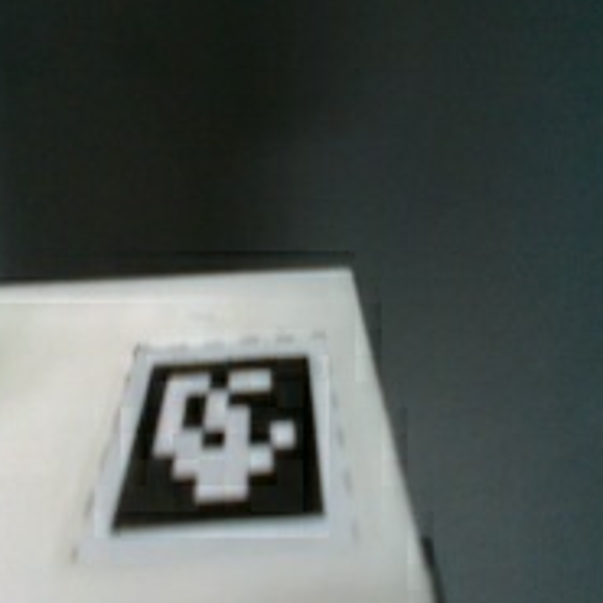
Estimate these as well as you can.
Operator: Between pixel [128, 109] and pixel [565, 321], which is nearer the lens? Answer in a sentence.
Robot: From the camera's viewpoint, the closer of pixel [565, 321] and pixel [128, 109] is pixel [128, 109].
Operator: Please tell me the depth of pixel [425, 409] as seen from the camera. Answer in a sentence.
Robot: The z-distance from the camera to pixel [425, 409] is 14.2 centimetres.
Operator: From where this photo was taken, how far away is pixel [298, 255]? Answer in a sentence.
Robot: From where the picture was taken, pixel [298, 255] is about 13.0 centimetres away.
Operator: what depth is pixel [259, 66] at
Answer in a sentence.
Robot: The depth of pixel [259, 66] is 12.0 centimetres.
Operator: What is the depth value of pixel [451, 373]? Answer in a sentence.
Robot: Pixel [451, 373] has a depth from the camera of 14.1 centimetres.
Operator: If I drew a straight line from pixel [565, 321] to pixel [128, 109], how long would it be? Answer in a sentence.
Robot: Measured in 3D, the distance from pixel [565, 321] to pixel [128, 109] is 11.6 centimetres.
